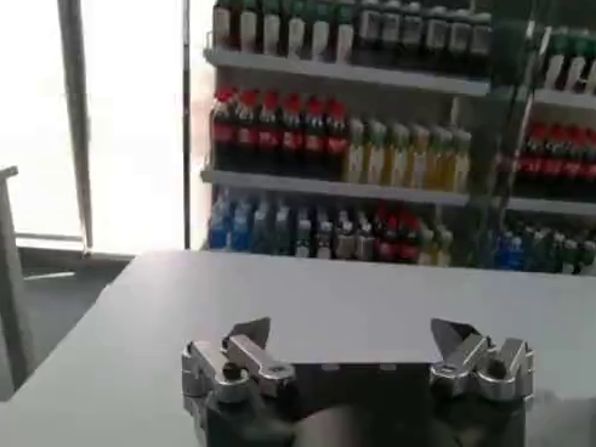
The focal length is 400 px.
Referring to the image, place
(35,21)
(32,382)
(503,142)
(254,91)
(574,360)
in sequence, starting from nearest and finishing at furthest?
(32,382)
(574,360)
(503,142)
(254,91)
(35,21)

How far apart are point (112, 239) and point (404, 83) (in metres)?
1.62

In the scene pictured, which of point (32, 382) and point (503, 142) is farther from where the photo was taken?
point (503, 142)

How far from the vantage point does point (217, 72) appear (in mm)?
1525

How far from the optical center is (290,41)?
3.949 feet

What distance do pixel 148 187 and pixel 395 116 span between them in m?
1.21

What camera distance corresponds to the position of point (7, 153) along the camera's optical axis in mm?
1961

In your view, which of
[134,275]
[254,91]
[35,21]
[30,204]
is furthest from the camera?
[30,204]

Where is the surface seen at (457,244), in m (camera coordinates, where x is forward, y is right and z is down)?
(1.389, 0.570, 0.076)

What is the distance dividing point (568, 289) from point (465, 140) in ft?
2.72

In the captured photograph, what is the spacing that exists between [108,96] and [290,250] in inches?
45.18

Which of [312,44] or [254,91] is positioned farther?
[254,91]

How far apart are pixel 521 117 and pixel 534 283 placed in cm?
76.4

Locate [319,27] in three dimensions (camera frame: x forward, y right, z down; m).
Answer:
(1.186, 0.067, -0.579)

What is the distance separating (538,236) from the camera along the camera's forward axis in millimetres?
1362

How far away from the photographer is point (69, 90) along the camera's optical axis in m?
1.80

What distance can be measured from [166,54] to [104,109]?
1.256 ft

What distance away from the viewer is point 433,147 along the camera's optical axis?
1.30m

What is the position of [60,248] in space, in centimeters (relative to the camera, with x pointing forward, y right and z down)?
(210.4, -119.4, 12.7)

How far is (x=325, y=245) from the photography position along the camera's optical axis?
4.511ft

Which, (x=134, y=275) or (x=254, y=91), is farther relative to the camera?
(x=254, y=91)

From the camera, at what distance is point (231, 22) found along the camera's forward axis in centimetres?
119.2

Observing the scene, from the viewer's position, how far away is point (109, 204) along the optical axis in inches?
79.66
